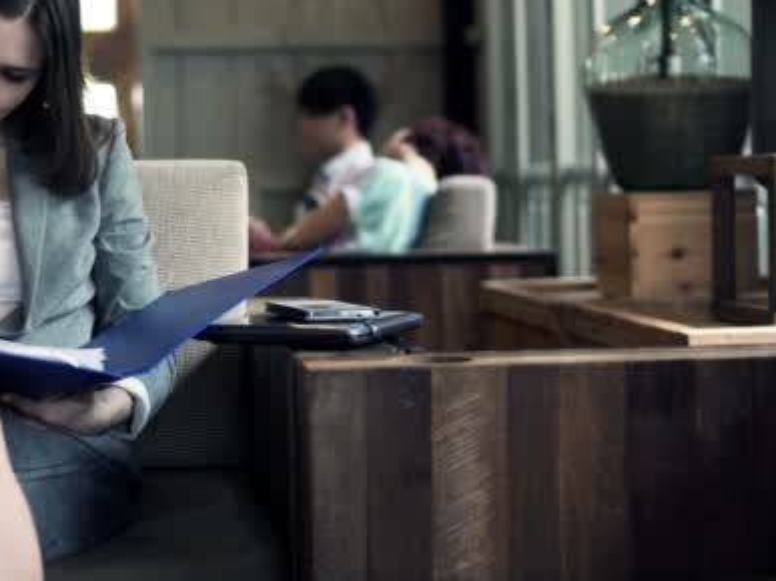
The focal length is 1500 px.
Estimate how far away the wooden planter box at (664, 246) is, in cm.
223.4
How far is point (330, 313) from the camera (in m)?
1.77
